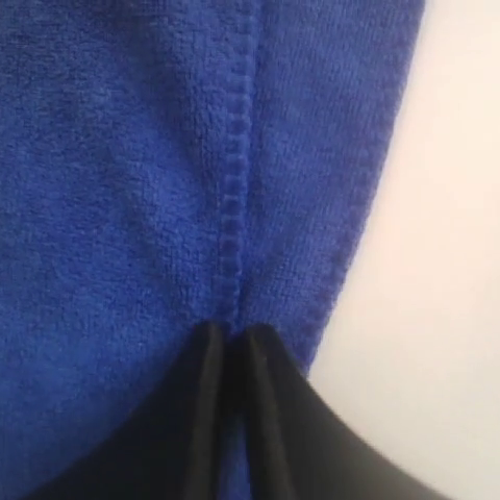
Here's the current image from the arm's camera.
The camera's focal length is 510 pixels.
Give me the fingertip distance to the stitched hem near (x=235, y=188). 0.042 m in a straight line.
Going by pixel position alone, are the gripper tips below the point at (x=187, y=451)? No.
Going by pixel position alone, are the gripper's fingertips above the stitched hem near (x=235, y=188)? No.
